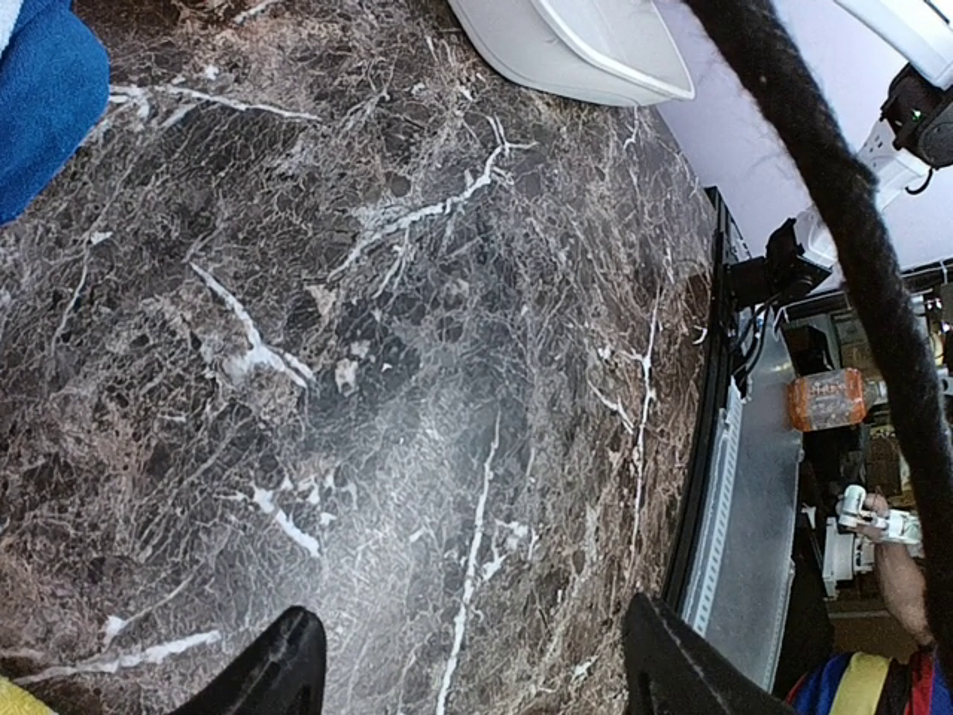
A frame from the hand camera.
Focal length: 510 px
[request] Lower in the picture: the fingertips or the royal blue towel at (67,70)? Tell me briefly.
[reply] In the picture, the fingertips appear lower than the royal blue towel at (67,70).
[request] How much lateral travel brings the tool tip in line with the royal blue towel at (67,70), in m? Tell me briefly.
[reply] Looks like 0.144 meters to the left.
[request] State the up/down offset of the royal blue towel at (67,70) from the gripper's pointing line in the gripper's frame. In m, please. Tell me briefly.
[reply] I'd say 0.131 meters up.
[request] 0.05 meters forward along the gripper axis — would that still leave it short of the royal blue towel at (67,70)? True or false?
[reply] true
